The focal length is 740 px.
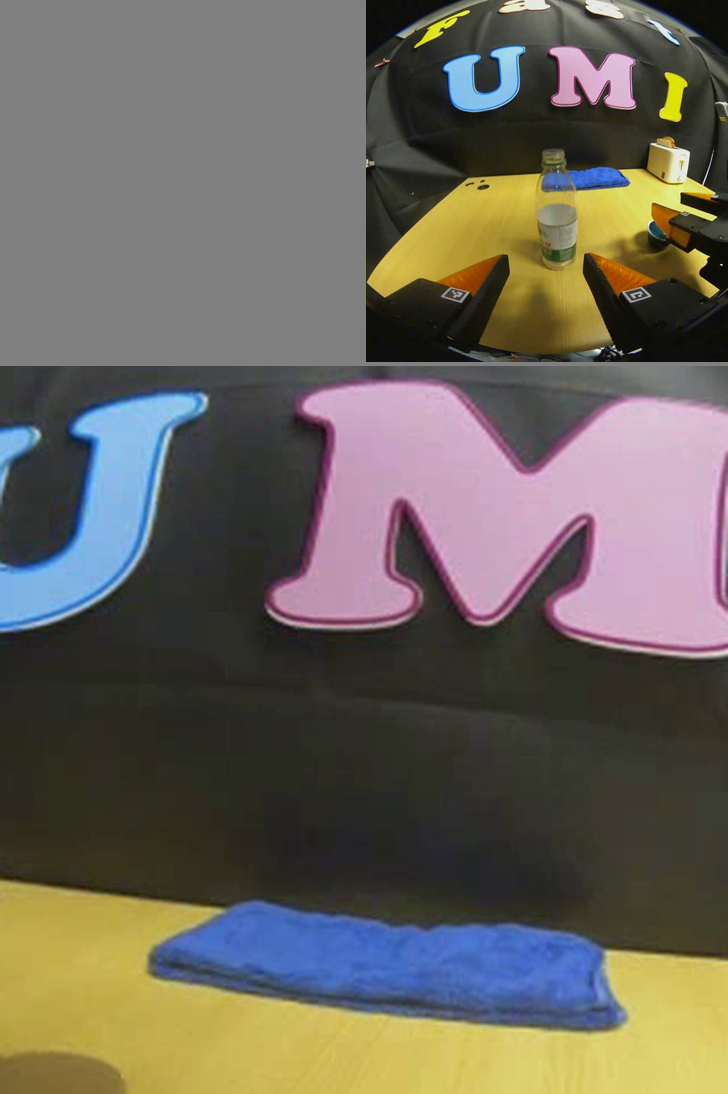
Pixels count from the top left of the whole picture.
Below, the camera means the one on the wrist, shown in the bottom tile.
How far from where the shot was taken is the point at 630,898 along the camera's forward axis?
598 mm

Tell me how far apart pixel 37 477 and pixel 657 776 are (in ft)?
2.274

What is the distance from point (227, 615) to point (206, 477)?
15.8 centimetres

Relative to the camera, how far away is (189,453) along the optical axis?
2.076ft

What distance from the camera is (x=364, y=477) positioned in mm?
598

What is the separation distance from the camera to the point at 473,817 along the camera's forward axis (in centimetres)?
61.9

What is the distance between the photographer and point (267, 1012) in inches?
18.02

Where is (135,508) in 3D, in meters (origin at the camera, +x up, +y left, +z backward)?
(0.251, 0.218, -0.637)

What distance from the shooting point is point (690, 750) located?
1.848 ft

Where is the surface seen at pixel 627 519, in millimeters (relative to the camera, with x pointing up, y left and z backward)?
(210, -208, -549)

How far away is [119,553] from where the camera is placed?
0.643 metres

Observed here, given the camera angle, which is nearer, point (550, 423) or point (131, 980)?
point (131, 980)

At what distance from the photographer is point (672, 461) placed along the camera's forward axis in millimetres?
537

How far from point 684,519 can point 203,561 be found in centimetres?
41.6

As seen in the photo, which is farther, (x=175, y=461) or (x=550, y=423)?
(x=175, y=461)

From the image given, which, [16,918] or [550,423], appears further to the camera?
[16,918]

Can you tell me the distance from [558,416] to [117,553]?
415mm
